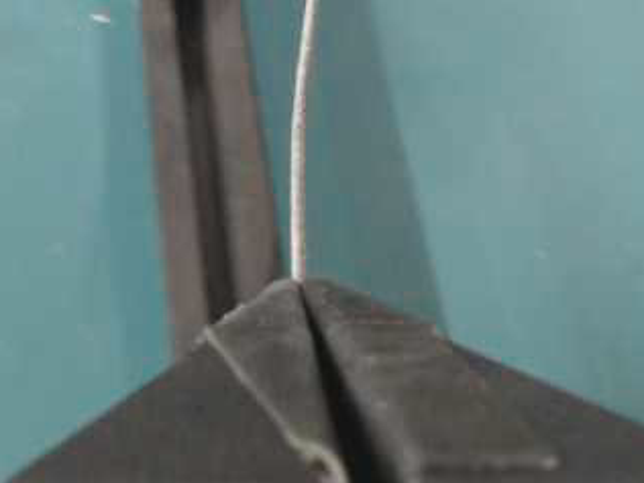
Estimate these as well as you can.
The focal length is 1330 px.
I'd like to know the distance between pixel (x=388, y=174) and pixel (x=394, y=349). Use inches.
5.9 in

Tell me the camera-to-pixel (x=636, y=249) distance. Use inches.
10.0 in

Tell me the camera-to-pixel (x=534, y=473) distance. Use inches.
3.5 in

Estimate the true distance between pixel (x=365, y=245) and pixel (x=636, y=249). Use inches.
2.0 in

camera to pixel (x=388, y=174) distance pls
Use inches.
10.5 in

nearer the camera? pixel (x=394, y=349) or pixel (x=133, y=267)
pixel (x=394, y=349)

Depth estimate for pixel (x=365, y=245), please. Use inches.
10.1 in

